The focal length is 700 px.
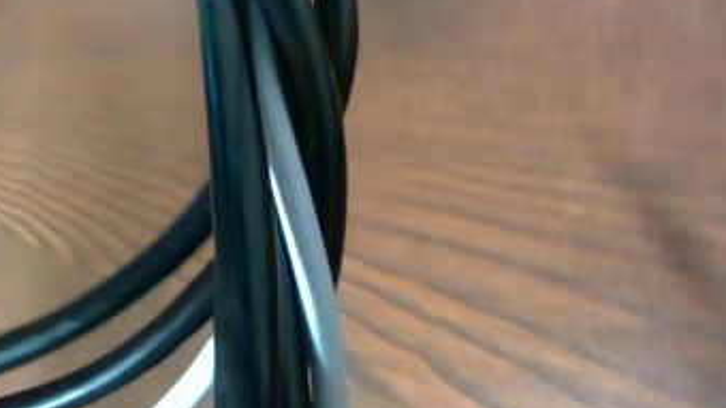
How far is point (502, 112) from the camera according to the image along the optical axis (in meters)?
0.26

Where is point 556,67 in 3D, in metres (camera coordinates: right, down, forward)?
(0.063, -0.045, 0.246)

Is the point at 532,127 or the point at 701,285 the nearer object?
the point at 701,285

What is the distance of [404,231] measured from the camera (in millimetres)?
273

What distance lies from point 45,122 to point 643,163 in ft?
1.42

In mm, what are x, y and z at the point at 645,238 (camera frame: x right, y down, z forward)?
(81, 10, 217)

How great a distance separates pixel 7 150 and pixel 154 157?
234mm

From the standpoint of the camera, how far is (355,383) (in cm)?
27.4

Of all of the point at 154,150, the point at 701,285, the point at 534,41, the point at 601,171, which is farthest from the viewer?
the point at 154,150

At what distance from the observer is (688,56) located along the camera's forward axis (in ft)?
0.72

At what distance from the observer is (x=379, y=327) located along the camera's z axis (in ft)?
0.89

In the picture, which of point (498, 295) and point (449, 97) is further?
point (449, 97)

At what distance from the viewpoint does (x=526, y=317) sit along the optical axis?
0.23 metres

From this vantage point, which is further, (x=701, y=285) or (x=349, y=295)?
(x=349, y=295)

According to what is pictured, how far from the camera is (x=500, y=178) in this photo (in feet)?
0.82

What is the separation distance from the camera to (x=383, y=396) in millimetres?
264

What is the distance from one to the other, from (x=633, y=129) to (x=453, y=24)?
0.08m

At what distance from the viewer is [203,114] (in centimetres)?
37.2

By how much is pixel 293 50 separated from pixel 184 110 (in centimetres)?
31.5

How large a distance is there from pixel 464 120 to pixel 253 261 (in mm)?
199

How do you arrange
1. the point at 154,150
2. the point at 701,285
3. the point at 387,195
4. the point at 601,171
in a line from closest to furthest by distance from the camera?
the point at 701,285
the point at 601,171
the point at 387,195
the point at 154,150

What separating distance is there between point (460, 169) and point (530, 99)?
3.4 cm

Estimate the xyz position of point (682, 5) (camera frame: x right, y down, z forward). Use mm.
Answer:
(92, -58, 224)
